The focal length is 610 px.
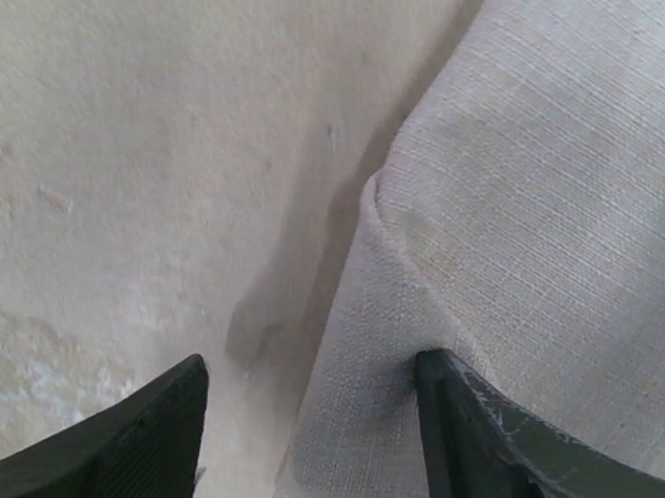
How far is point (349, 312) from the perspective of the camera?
14.5 cm

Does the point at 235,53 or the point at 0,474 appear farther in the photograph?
the point at 235,53

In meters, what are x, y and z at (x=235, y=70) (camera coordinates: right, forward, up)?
(-0.022, 0.144, 0.041)

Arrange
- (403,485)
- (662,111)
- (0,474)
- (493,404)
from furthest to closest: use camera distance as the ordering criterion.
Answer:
(403,485), (662,111), (493,404), (0,474)

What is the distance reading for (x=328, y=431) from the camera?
15.0 centimetres

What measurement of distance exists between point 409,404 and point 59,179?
0.338ft

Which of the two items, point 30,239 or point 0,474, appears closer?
point 0,474

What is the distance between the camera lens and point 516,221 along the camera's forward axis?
5.57 inches

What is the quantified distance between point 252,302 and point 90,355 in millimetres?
47

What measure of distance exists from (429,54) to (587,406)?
0.308 ft

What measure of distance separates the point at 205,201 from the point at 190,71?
1.20 inches

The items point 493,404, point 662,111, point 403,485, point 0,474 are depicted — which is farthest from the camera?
point 403,485

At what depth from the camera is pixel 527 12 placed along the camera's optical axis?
0.433ft

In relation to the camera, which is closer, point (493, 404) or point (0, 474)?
point (0, 474)

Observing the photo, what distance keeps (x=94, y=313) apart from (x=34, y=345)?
20 millimetres

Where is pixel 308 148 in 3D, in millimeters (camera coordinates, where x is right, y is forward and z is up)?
(-6, 146, 24)

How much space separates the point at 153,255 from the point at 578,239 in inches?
4.10

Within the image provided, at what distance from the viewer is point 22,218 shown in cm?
15.7

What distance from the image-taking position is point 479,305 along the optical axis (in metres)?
0.146

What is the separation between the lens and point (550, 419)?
15.1 centimetres

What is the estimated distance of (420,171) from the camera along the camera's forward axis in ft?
0.458

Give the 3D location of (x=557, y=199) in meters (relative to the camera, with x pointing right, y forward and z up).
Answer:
(0.052, 0.140, 0.011)

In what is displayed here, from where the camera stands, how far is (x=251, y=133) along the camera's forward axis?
147 mm
